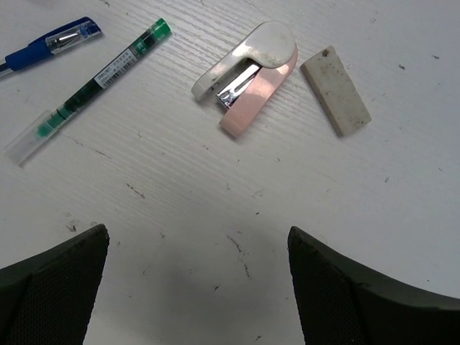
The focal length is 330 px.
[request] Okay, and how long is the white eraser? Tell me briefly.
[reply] close to 5.4 cm
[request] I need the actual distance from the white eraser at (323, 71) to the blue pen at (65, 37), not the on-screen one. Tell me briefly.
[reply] About 16.7 cm, straight-line.
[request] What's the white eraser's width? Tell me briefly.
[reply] Approximately 2.2 cm.
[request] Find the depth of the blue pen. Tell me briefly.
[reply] 20.9 cm from the camera.
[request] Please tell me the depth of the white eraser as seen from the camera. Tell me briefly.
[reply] 20.2 cm from the camera.
